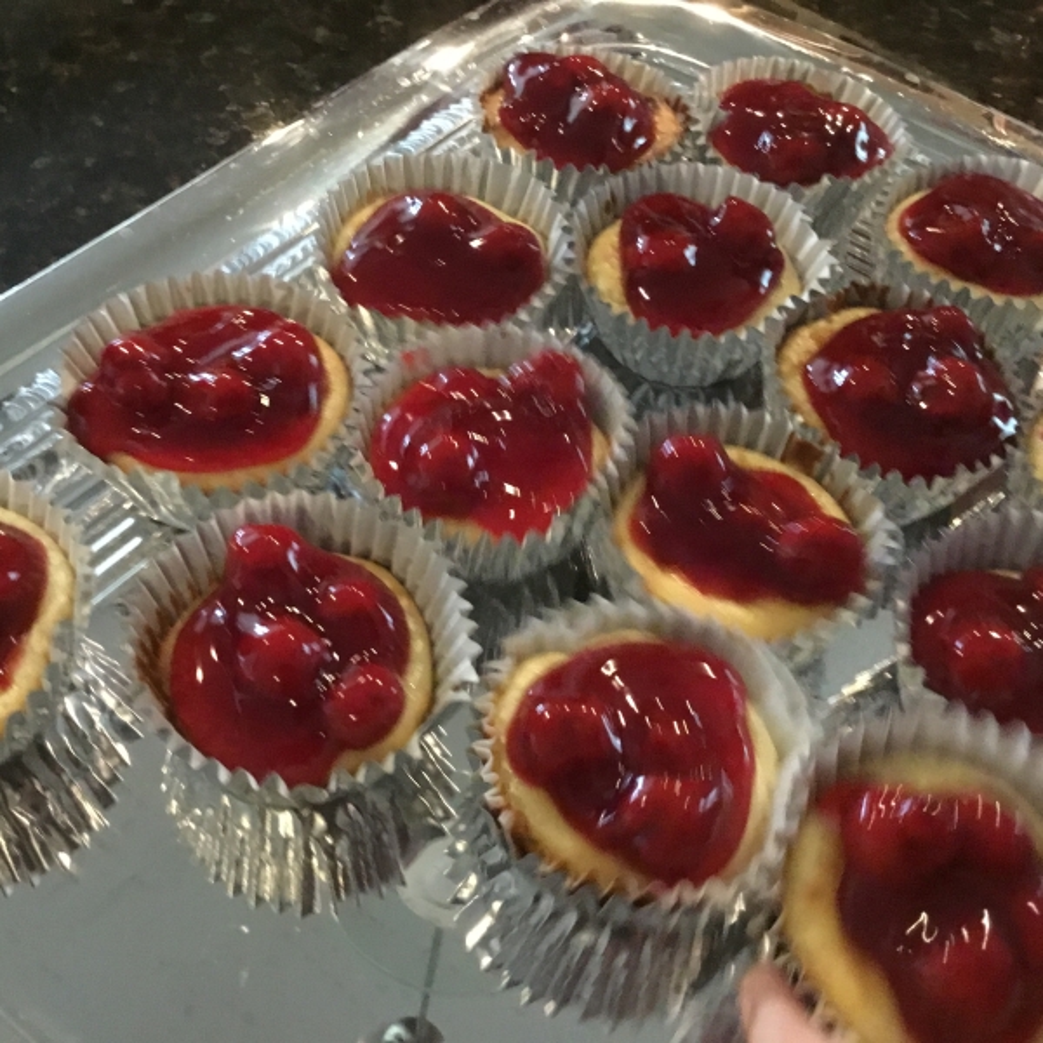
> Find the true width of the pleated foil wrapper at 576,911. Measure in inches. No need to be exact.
3 inches.
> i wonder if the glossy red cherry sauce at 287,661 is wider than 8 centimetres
No.
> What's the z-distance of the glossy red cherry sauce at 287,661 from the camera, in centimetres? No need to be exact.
31 centimetres.
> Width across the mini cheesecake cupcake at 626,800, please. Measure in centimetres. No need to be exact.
7 centimetres.
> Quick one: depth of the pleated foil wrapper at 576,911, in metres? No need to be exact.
0.32 metres.
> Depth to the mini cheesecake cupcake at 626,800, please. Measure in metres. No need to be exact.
0.30 metres.
